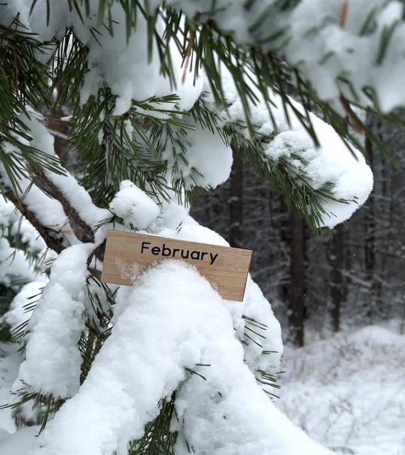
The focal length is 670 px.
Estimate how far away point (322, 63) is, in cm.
37.7
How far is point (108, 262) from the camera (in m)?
0.587
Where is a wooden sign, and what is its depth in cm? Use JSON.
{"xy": [163, 248], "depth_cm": 59.2}
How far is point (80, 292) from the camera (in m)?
0.593
